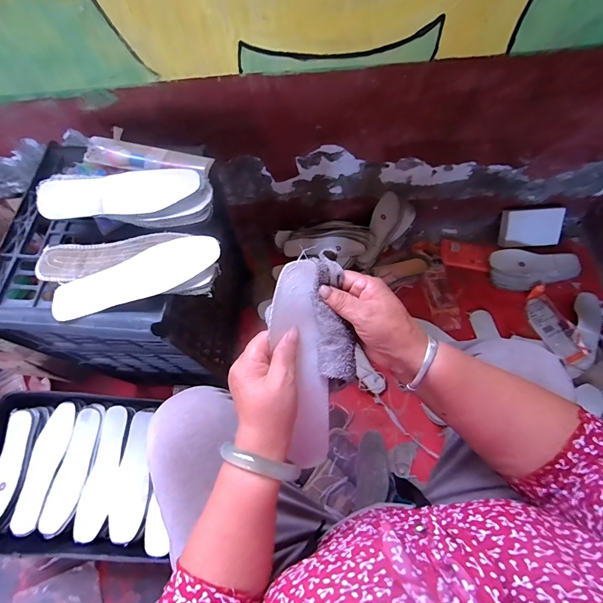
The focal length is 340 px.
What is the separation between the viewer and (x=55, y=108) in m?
0.632

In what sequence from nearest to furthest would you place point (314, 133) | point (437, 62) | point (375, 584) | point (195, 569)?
point (375, 584)
point (195, 569)
point (437, 62)
point (314, 133)

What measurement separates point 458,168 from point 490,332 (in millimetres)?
422

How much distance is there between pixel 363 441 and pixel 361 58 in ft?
2.519

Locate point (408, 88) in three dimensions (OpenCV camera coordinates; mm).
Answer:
(197, -392, 627)

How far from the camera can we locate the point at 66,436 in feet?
2.329

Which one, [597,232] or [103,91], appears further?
[597,232]

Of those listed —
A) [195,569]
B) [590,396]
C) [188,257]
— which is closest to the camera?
[195,569]

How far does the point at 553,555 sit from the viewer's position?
24.0 centimetres

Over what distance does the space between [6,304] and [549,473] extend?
67.6 centimetres

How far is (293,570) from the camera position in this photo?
288mm

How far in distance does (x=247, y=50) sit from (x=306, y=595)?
70.8 cm

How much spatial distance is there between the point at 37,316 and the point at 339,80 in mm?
614

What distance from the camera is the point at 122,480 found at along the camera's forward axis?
25.87 inches

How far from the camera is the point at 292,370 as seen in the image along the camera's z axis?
31.3cm

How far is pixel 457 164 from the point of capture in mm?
805

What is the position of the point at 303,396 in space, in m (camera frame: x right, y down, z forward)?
(0.003, 0.103, 0.367)

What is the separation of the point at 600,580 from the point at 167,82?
2.657 feet

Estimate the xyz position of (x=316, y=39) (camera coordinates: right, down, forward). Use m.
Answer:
(0.024, -0.420, 0.547)

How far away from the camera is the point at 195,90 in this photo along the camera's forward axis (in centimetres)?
61.4

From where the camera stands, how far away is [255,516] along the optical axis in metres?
0.278

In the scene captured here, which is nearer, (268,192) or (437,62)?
(437,62)

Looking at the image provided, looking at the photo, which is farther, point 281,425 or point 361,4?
point 361,4
